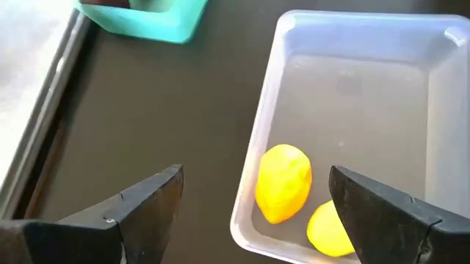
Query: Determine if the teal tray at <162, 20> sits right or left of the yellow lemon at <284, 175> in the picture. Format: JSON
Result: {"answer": "left"}
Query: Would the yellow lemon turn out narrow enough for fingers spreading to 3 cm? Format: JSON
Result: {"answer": false}
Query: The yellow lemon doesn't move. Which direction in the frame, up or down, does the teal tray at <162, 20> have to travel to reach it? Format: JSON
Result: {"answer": "down"}
